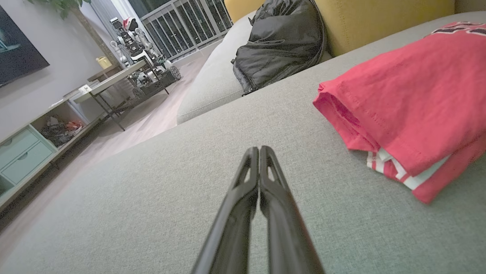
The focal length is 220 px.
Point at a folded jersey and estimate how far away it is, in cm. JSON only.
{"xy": [440, 93], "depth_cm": 19.2}
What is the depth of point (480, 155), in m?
0.179
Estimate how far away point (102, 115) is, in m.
2.795
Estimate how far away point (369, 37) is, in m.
0.586
